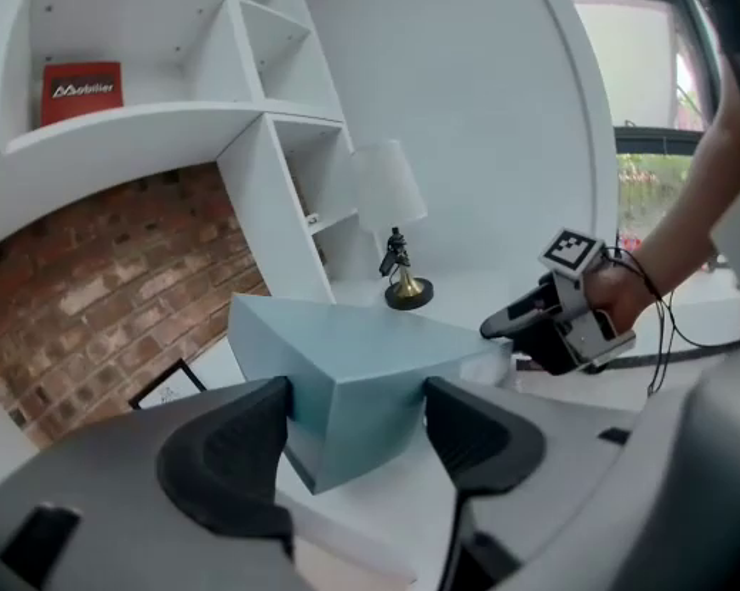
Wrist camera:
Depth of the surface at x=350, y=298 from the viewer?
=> Estimated at 65.8 cm.
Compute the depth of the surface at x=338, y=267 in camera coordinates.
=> 77.5 cm, roughly.
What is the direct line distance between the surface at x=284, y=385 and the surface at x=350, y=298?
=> It's about 57.4 cm.
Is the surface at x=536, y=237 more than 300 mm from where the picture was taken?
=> Yes
